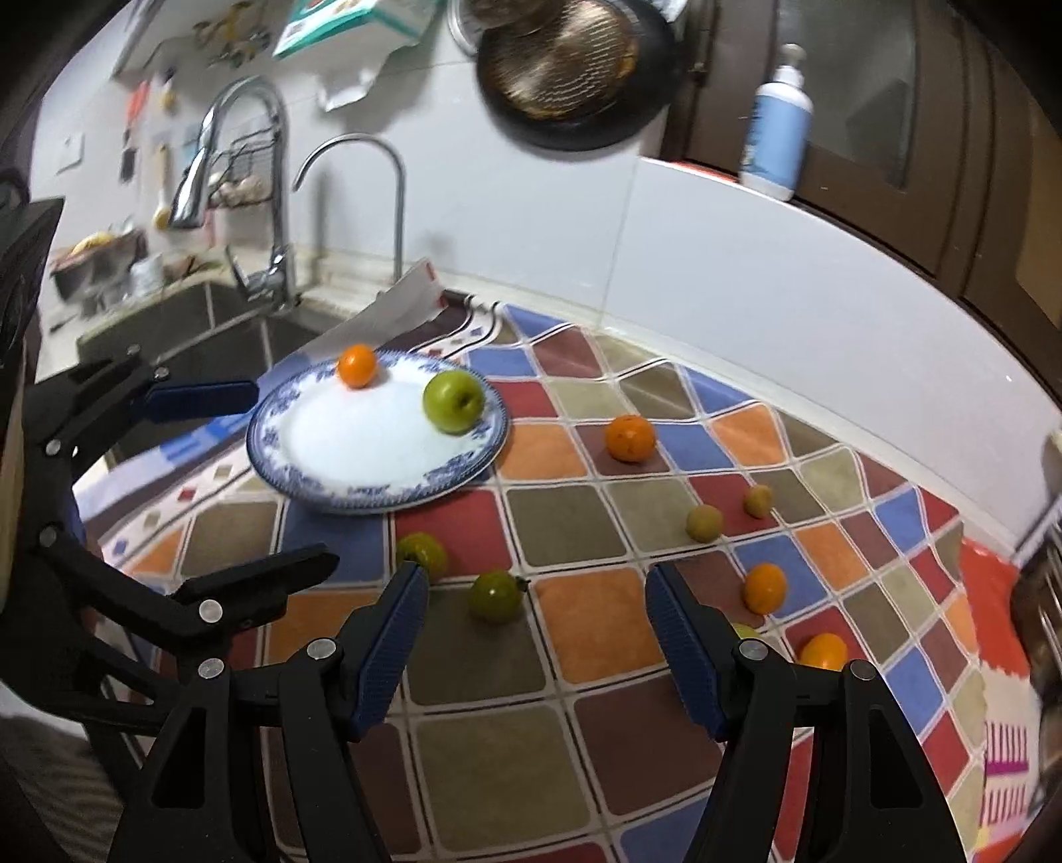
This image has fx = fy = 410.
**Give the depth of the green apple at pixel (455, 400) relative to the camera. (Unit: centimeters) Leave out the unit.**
30.2

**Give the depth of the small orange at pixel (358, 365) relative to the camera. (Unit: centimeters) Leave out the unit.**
33.8

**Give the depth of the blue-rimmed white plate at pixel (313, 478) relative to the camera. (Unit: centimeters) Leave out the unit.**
25.4

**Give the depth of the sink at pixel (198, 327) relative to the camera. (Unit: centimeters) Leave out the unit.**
48.5

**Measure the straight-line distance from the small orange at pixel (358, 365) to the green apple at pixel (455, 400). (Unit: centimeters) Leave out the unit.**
11.3

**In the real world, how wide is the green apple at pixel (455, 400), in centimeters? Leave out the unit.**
5.0

